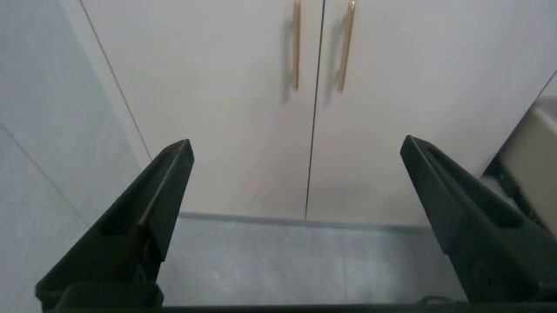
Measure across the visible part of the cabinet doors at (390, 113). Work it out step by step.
True size ~ 38.2 cm
Opposite edges: (316, 113), (524, 113)
Apparent size = 524 - 316 = 208 px
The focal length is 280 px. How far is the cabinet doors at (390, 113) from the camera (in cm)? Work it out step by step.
Depth = focal length * true size / apparent size = 280 * 38.2 / 208 = 51.4 cm
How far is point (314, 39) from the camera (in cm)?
45.2
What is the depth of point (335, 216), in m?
0.79
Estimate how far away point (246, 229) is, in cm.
91.7
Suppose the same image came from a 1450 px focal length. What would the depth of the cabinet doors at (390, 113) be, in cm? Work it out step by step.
Depth = focal length * true size / apparent size = 1450 * 38.2 / 208 = 266.3 cm
